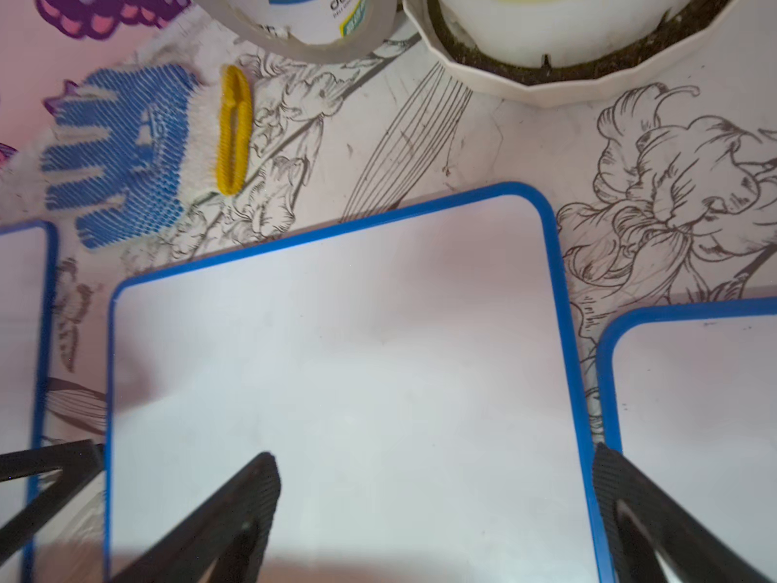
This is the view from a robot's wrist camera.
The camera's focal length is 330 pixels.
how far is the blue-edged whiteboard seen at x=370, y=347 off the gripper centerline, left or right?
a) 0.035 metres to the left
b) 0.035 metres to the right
a)

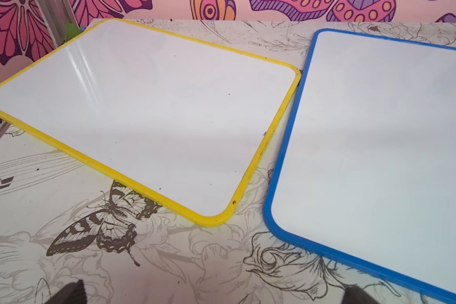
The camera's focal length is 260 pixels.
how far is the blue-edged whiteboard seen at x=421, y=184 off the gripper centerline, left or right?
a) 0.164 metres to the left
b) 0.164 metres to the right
b)

